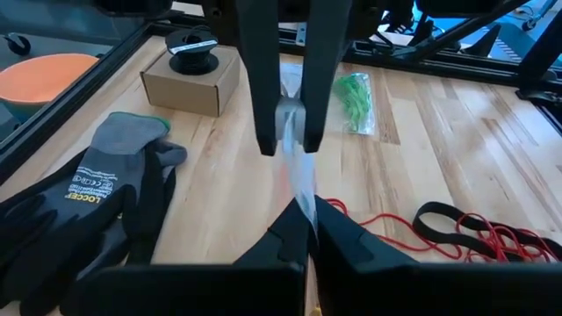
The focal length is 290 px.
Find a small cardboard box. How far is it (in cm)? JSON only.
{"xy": [198, 95], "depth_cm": 38.0}
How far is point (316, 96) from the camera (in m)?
0.074
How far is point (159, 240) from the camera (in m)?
0.270
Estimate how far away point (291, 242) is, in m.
0.067
